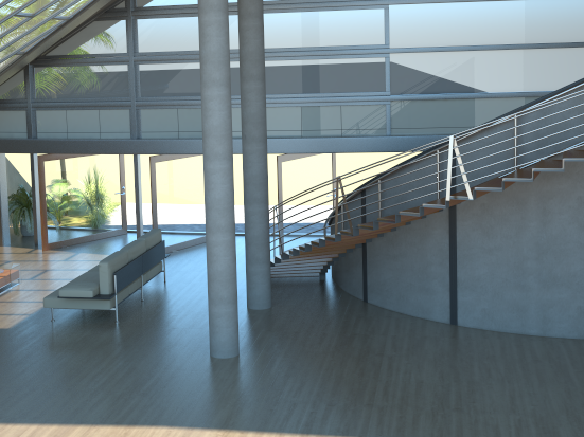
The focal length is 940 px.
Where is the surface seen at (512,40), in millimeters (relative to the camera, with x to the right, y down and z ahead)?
(4044, -3274, 17330)

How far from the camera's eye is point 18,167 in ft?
113

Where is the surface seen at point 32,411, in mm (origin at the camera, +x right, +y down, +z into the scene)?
(-2864, 2123, 10406)

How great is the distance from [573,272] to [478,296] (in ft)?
4.30

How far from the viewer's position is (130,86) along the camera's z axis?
18.3 meters

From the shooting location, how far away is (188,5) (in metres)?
17.8

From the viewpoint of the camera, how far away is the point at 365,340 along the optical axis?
12.8m

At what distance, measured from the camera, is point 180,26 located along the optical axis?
1793 cm

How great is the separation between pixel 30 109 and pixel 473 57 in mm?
8952

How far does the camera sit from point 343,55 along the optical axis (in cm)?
1751

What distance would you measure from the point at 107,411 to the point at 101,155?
10.4 meters

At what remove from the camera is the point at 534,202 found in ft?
41.3

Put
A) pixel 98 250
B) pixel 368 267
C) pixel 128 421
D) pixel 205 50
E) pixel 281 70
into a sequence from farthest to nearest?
pixel 98 250
pixel 281 70
pixel 368 267
pixel 205 50
pixel 128 421

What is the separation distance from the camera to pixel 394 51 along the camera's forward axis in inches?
684

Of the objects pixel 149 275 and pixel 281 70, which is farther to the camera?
pixel 281 70

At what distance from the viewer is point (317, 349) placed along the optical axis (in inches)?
489

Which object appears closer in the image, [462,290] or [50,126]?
[462,290]

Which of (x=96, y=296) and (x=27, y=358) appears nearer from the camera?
(x=27, y=358)

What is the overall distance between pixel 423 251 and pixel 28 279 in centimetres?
722

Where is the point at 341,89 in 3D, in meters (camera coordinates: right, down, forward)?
(0.94, -2.43, 17.65)

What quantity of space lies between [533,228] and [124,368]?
561 centimetres

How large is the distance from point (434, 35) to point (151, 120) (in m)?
5.70

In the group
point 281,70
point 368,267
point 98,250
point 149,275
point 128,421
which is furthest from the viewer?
point 98,250
